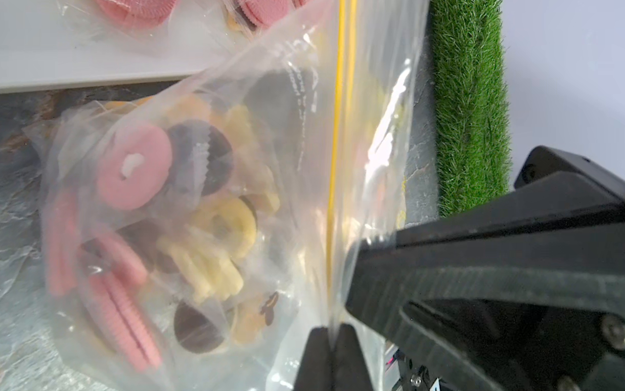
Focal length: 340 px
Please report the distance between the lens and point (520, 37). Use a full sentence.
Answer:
Seen from the camera, point (520, 37) lies at a depth of 54.8 cm.
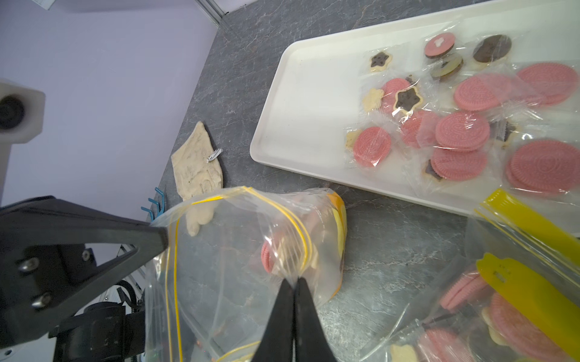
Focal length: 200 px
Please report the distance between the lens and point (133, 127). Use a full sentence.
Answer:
Seen from the camera, point (133, 127) lies at a depth of 54.3 cm.
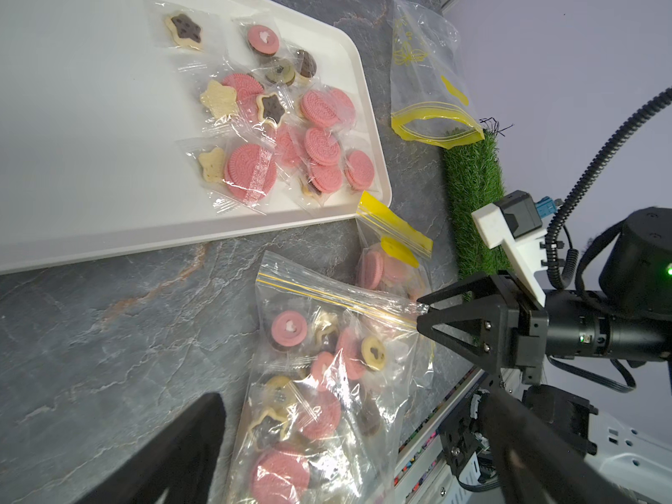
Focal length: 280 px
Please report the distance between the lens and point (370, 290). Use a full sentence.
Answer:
Seen from the camera, point (370, 290) lies at a depth of 28.4 cm.
